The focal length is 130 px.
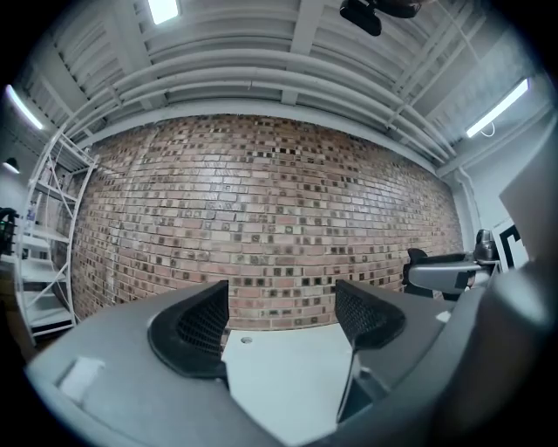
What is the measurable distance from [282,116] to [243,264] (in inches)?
48.71

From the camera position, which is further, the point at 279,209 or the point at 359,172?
the point at 359,172

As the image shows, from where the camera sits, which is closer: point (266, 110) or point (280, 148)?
point (280, 148)

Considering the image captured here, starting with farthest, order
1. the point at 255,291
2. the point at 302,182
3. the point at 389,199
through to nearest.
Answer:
the point at 389,199 > the point at 302,182 > the point at 255,291

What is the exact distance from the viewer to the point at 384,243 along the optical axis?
0.840 m

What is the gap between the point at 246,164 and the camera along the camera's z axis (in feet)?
2.701

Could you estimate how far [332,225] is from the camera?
807mm

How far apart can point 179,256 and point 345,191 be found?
1.157m

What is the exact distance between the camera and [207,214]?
2.311 feet

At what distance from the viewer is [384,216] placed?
90.2 centimetres

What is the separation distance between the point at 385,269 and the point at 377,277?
0.108m

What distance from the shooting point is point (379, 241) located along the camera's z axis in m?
0.837

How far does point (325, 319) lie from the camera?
2.132ft

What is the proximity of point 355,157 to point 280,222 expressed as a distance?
91.2 cm

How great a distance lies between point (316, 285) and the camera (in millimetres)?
698

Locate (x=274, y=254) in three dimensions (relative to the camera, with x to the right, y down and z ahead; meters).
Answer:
(-0.037, 0.190, 0.708)

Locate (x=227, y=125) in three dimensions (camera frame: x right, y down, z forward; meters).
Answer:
(-0.440, -0.777, 0.894)

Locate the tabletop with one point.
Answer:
[287, 367]
